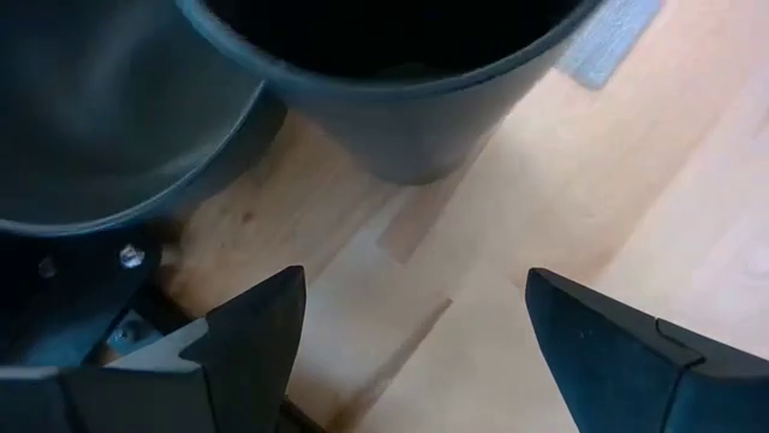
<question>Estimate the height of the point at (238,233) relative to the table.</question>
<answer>0.0 cm</answer>
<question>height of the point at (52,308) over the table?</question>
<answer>4.2 cm</answer>
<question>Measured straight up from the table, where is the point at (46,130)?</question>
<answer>2.2 cm</answer>
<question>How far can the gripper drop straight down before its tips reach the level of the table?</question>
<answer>9.0 cm</answer>
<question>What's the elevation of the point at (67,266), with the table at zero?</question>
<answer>4.2 cm</answer>
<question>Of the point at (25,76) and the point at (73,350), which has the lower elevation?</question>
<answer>the point at (25,76)</answer>
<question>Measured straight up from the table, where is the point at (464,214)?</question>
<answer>0.0 cm</answer>
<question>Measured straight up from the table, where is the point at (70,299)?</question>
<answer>4.2 cm</answer>
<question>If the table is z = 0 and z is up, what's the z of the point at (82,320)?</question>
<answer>4.3 cm</answer>
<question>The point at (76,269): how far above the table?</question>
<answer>4.2 cm</answer>
